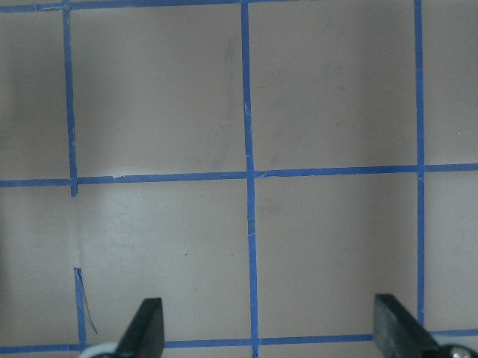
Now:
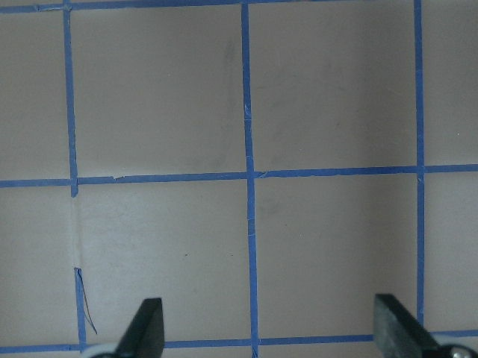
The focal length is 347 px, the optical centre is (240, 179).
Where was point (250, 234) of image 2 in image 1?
[250, 234]
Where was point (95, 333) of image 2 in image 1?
[96, 333]
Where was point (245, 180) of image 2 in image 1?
[245, 180]
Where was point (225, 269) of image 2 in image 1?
[226, 269]
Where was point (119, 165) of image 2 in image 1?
[118, 164]
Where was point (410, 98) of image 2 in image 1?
[410, 98]
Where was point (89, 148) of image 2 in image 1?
[88, 147]
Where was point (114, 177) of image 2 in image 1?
[114, 177]
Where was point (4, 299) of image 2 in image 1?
[4, 299]
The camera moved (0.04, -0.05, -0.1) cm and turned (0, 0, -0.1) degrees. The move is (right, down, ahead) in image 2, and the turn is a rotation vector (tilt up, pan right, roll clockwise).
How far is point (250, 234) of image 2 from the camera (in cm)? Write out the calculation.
Same point in image 1: (250, 234)
Lens distortion: small
Corrected for the turn = (250, 234) rotated by (0, 0, 0.1) degrees = (250, 234)
Parallax in x = 250 − 250 = 0 px, too small to triangulate
Depth ≈ 48.9 cm
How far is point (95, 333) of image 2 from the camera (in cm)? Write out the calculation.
Same point in image 1: (96, 333)
Lens distortion: small
Corrected for the turn = (96, 333) rotated by (0, 0, 0.1) degrees = (96, 333)
Parallax in x = 96 − 95 = 1 px, too small to triangulate
Depth ≈ 49.5 cm
